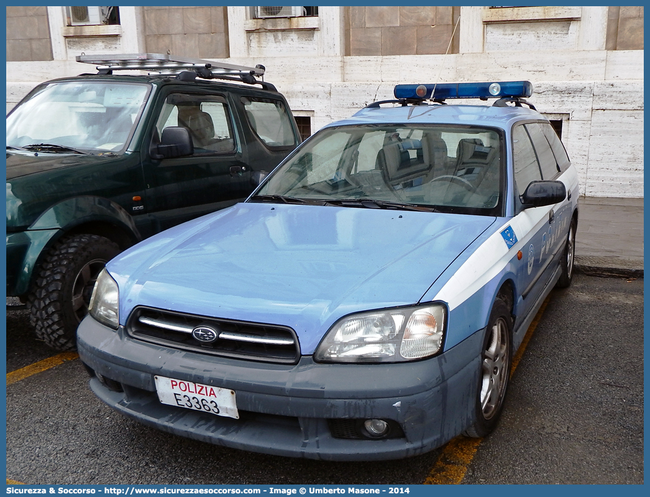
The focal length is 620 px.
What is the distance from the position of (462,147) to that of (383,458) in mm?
2089

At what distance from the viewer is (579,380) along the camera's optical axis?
3.66 metres

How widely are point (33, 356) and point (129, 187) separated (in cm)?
132

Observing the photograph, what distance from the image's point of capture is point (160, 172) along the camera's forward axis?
4746mm

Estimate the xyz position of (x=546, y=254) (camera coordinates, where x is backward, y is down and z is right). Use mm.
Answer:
(-4168, 40, 1500)

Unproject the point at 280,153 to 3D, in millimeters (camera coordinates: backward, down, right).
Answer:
(-6070, -935, -438)

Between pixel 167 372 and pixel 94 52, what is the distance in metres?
11.3

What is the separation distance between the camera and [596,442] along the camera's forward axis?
2.95m

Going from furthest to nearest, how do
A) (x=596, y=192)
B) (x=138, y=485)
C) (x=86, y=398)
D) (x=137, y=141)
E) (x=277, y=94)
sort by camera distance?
(x=596, y=192) → (x=277, y=94) → (x=137, y=141) → (x=86, y=398) → (x=138, y=485)

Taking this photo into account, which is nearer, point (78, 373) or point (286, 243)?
point (286, 243)

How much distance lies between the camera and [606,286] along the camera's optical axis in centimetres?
574

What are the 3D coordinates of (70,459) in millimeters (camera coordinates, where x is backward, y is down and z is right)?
(-2846, 976, -1177)

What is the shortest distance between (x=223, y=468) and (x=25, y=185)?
2.20 metres

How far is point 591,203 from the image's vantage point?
9.57 metres

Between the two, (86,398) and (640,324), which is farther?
(640,324)

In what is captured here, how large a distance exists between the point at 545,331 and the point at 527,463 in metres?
1.91

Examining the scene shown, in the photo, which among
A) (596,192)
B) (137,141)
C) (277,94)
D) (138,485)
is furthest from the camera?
(596,192)

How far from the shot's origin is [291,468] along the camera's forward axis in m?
2.76

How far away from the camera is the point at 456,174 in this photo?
11.8ft

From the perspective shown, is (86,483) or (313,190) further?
(313,190)

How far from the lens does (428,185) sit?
11.8ft

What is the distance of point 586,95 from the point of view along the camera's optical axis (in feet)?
31.9

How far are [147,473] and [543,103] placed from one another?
355 inches
